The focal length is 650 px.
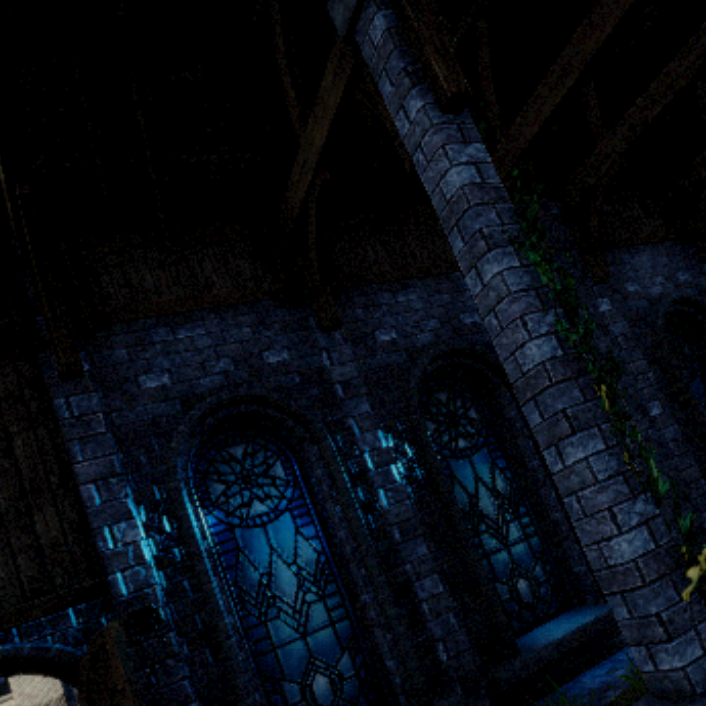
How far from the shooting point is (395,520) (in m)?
7.86

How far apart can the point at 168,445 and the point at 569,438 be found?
15.4ft

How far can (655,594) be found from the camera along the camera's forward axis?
13.6 ft

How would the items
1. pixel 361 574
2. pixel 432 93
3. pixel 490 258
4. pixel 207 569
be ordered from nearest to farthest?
pixel 490 258 < pixel 432 93 < pixel 207 569 < pixel 361 574

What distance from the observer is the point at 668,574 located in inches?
167

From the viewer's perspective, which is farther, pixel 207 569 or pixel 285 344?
pixel 285 344

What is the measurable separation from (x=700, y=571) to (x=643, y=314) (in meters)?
7.54

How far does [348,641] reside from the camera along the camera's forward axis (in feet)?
24.6

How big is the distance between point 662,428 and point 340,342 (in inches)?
211

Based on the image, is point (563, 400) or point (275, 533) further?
point (275, 533)

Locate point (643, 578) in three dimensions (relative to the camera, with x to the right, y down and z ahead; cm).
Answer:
(203, 158, 420)

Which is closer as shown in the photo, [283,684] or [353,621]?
[283,684]

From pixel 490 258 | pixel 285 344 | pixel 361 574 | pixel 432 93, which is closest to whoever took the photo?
pixel 490 258

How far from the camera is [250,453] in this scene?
823 centimetres

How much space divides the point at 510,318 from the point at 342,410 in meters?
3.75

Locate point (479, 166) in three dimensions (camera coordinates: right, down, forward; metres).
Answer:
(1.07, -1.51, 5.49)

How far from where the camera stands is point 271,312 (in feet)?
28.7

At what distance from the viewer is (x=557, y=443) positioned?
474 cm

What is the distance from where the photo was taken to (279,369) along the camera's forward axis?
8.41 metres

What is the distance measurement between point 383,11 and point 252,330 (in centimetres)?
399

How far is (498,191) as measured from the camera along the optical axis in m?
5.43

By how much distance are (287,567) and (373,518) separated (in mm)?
1150

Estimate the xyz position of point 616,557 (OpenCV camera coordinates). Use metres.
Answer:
(1.88, 1.46, 4.33)
